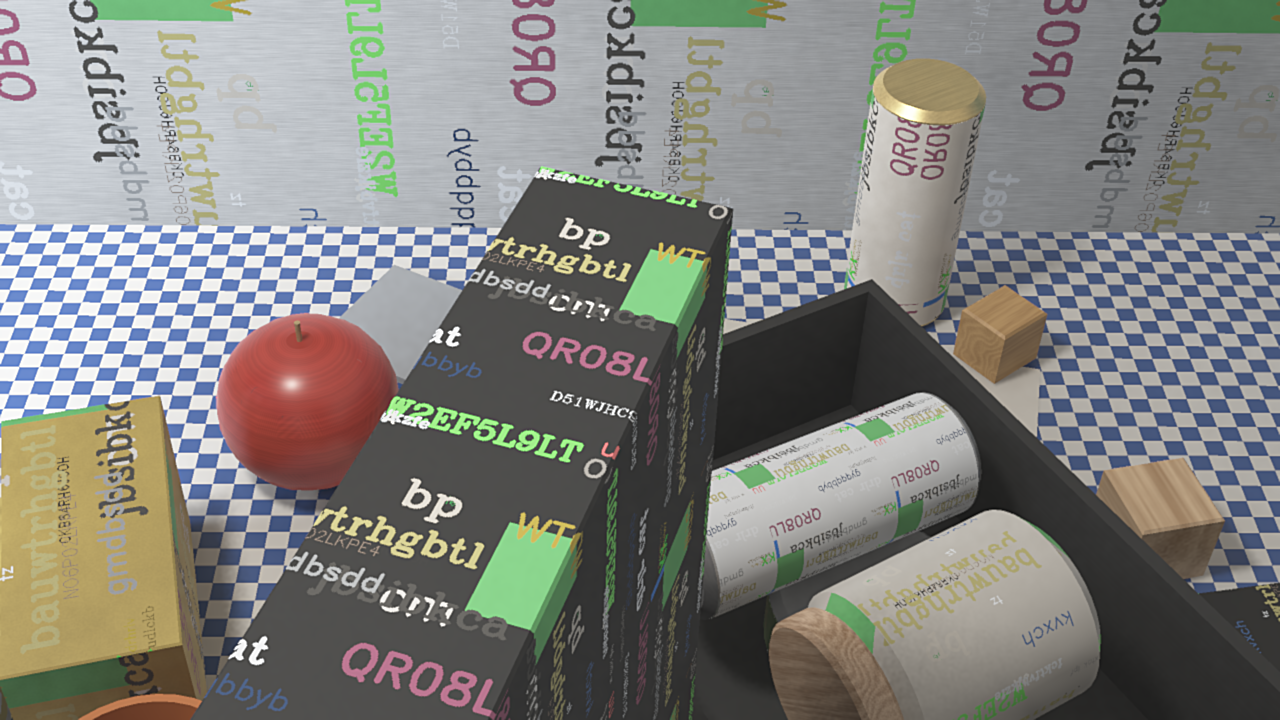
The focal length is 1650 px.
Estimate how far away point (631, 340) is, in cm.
37.7
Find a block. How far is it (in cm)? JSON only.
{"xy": [999, 334], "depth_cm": 79.9}
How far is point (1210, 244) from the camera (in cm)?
90.7
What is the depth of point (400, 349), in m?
0.819
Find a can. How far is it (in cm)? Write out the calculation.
Location: (915, 182)
Edges: (860, 178), (965, 199)
Size in pixels = sqrt((965 - 860)^2 + (199 - 178)^2) = 107 px
True size: about 5.1 cm
Distance from the camera = focal length * true size / size in pixels = 1650 * 5.1 / 107 = 78.6 cm
